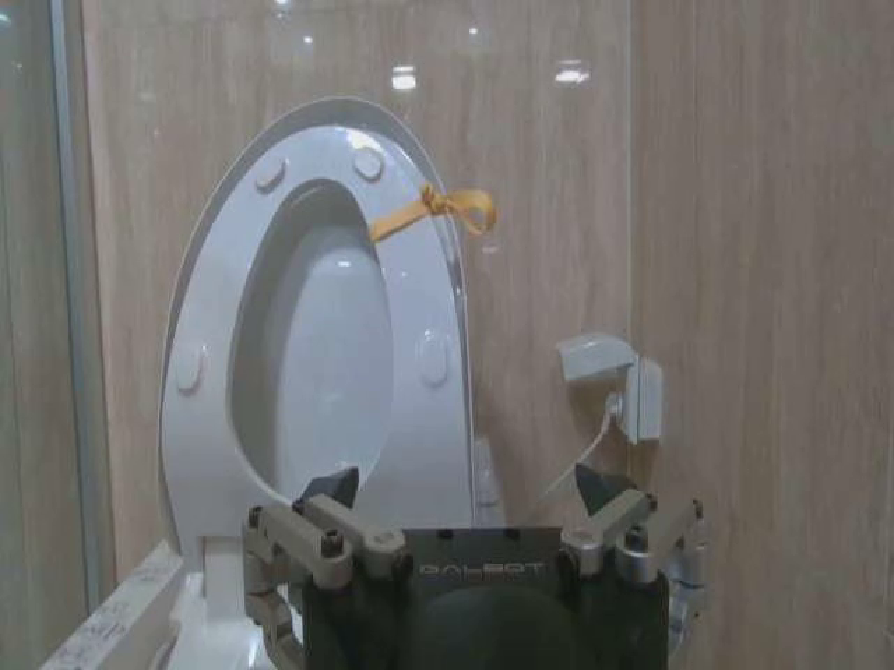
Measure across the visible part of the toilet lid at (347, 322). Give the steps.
Real size ~ 33.9 cm
Opposite edges: (168, 335), (464, 315)
Apparent size = sqrt((464 - 168)**2 + (335 - 315)**2) = 297 px
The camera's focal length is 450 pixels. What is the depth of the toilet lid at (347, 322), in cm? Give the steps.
Depth = focal length * real size / apparent size = 450 * 33.9 / 297 = 51.4 cm
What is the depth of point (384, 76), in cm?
82.5
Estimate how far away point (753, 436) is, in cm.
45.6
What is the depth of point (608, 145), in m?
0.79
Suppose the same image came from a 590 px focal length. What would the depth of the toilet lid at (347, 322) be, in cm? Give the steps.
Depth = focal length * real size / apparent size = 590 * 33.9 / 297 = 67.3 cm
